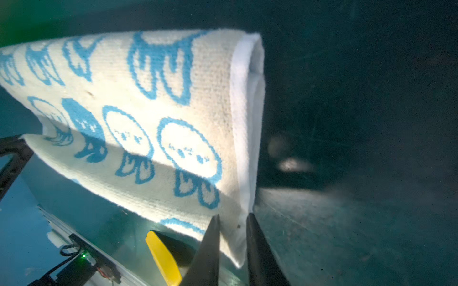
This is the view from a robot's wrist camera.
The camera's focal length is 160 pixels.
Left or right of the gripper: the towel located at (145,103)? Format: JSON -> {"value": "left"}
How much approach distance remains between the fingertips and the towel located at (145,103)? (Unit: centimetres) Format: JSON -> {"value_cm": 2.3}
